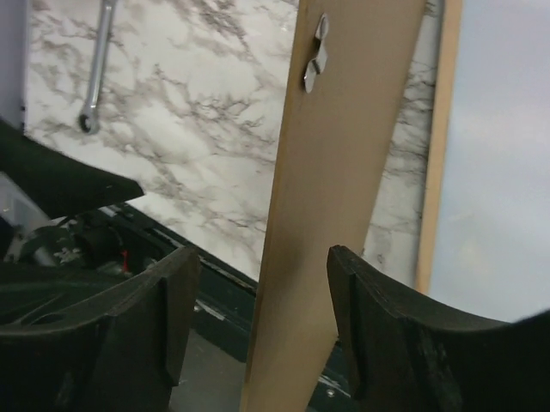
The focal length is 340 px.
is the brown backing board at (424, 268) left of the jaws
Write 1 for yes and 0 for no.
0
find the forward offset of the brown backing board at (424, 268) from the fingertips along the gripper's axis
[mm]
~105mm.
